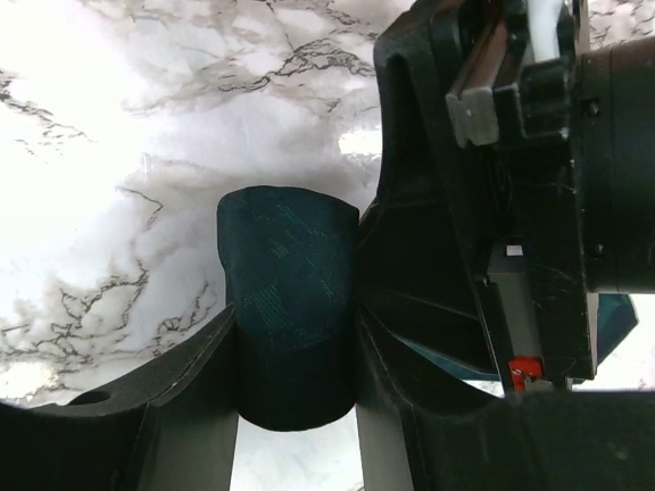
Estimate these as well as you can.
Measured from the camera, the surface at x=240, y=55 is 17.6 cm away.
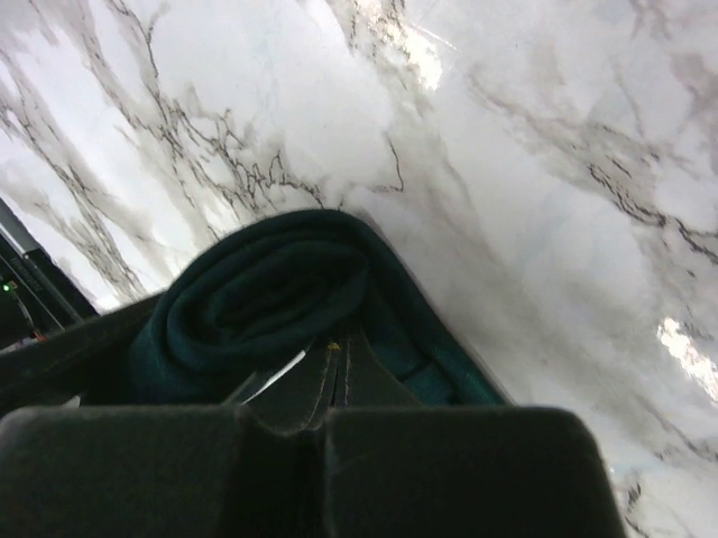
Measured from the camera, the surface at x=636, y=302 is 11.1 cm away.
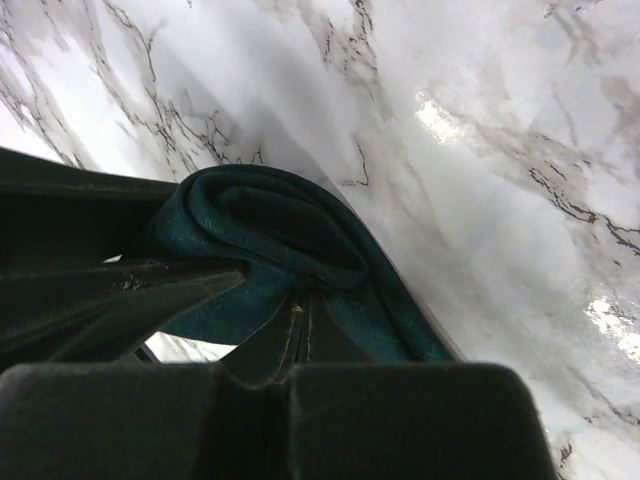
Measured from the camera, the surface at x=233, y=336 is 15.3 cm away.
